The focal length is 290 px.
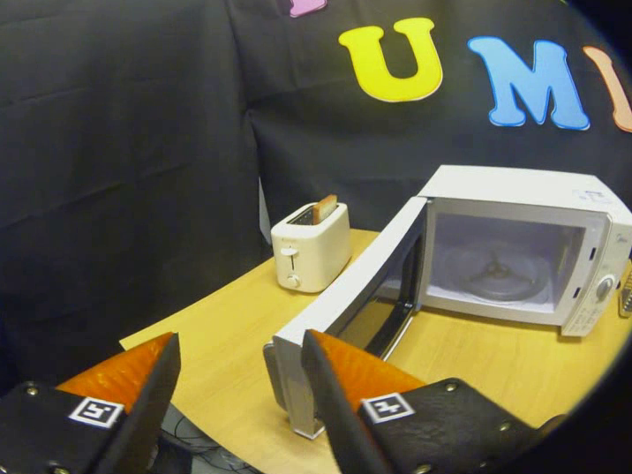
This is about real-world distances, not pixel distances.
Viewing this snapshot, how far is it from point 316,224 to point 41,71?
902 millimetres

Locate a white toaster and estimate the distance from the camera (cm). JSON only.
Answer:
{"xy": [311, 247], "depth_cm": 56.7}

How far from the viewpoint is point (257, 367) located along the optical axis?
1.371 ft

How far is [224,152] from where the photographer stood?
940mm

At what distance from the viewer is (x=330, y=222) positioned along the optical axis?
1.978ft

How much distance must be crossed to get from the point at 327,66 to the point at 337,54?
66 millimetres

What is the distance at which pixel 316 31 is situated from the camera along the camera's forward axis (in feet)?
2.50

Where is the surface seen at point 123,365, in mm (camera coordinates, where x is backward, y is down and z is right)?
(-88, 64, -74)

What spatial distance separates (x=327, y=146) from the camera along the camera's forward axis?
0.94 metres

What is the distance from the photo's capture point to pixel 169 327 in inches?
20.58

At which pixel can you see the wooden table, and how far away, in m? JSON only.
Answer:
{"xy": [233, 354], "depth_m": 0.451}

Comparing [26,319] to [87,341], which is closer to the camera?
[26,319]

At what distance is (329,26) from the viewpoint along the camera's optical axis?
0.73 meters

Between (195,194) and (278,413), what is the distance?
0.79 metres

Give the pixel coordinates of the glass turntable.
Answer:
[492,273]

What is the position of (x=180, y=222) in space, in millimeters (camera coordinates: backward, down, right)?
(-850, -50, -430)

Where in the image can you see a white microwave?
(586,247)

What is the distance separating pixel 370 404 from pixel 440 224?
0.41 meters

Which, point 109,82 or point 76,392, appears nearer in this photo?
point 76,392

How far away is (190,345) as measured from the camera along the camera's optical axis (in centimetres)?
47.0

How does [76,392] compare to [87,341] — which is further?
[87,341]
